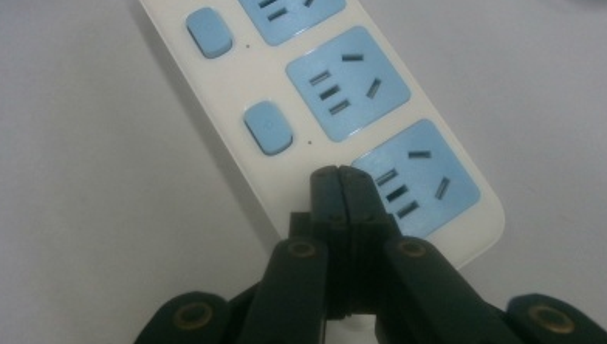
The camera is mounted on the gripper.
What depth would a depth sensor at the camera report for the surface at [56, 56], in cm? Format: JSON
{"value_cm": 14.8}
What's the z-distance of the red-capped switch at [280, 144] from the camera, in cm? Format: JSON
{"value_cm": null}
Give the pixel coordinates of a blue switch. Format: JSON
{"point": [267, 127]}
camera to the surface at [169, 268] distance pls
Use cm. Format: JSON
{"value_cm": 13.5}
